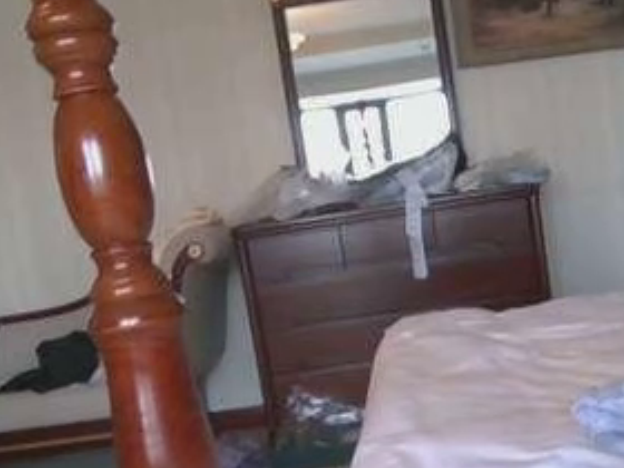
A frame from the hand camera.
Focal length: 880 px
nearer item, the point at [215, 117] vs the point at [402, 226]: the point at [402, 226]
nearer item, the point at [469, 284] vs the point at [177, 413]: the point at [177, 413]
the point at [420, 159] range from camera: 3.4 meters
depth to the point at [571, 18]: 3.7 meters
